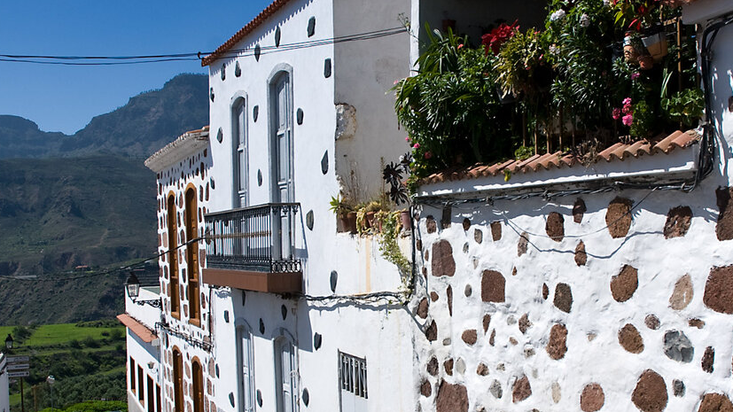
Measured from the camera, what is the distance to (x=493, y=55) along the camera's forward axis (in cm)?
652

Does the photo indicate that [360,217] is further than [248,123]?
No

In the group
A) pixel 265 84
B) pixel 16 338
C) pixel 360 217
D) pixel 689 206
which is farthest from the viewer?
pixel 16 338

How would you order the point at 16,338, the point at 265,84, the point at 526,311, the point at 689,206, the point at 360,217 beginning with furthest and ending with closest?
the point at 16,338 > the point at 265,84 > the point at 360,217 > the point at 526,311 > the point at 689,206

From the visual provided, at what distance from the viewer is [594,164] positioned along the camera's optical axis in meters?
5.24

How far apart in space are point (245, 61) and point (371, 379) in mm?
5514

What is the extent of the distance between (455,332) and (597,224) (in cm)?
182

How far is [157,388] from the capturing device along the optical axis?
66.2 feet

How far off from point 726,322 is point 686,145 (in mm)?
956

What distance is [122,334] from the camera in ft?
233

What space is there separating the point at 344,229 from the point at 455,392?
8.34ft

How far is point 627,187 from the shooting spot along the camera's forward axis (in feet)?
16.4

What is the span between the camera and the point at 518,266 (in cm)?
597

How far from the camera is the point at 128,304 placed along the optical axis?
960 inches

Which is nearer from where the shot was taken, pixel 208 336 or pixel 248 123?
pixel 248 123

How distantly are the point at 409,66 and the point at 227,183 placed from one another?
449cm

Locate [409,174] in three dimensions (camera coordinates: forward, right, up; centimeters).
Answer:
(729, 36, 26)

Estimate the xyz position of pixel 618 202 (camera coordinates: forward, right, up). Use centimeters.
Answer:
(509, 148, 2)

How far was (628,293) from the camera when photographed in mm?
4988

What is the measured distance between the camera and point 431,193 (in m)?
7.03

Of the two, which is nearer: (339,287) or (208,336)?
(339,287)

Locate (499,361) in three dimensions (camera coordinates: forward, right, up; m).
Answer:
(6.16, 0.95, -1.12)

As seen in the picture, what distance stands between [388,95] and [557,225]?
3.84 meters
